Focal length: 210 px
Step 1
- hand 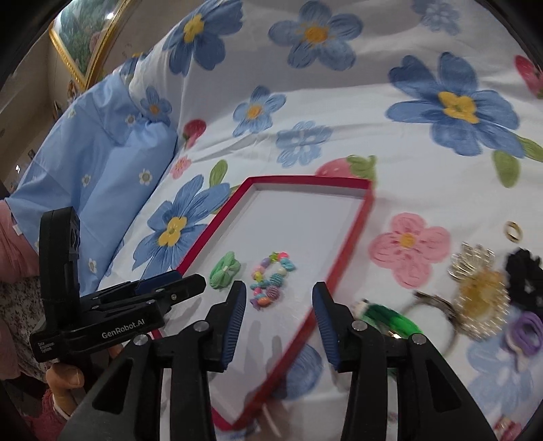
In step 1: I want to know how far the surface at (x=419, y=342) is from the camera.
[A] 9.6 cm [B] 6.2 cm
B

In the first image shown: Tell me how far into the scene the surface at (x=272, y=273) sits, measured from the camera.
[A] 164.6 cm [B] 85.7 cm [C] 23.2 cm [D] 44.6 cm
C

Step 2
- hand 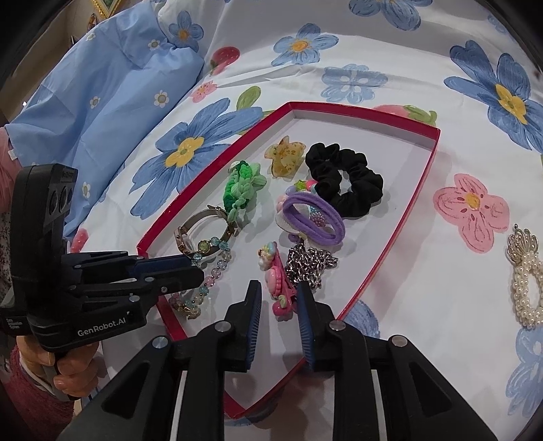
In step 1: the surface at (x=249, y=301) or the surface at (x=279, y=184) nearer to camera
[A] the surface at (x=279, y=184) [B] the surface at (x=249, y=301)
B

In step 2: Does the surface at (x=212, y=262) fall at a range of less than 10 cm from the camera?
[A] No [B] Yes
A

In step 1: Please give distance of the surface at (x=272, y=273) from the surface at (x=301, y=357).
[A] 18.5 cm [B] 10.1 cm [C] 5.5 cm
B

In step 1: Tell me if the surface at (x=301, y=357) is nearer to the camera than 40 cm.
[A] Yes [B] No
A

